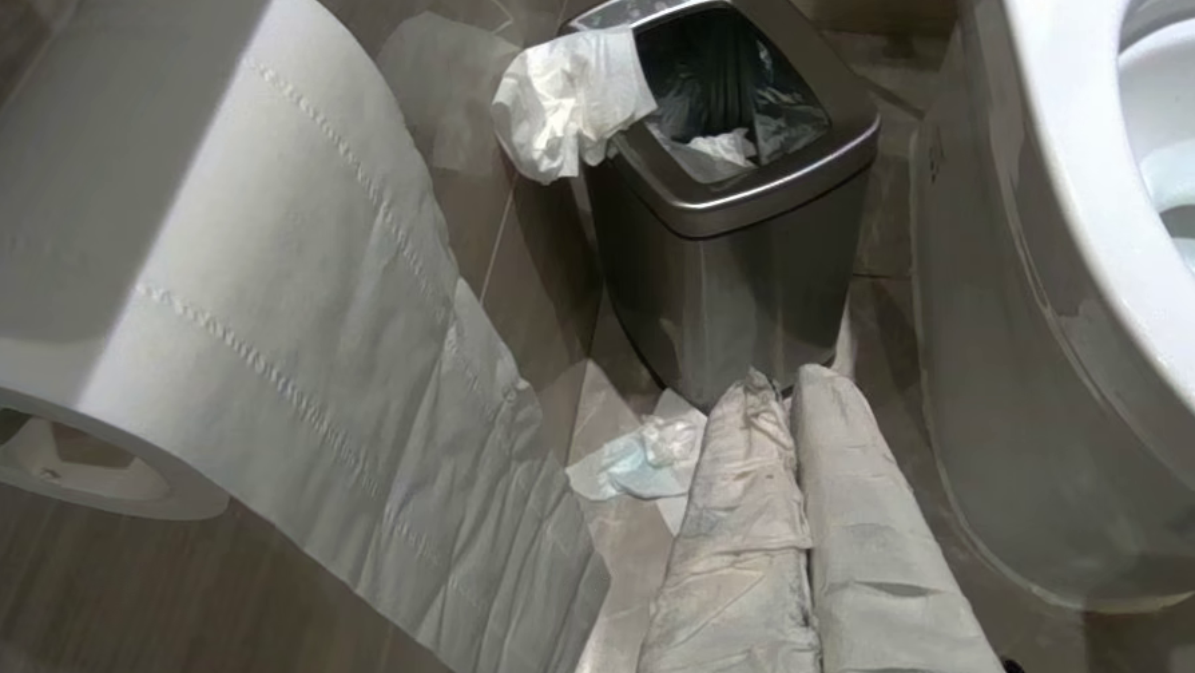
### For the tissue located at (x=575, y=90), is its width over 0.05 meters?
Yes

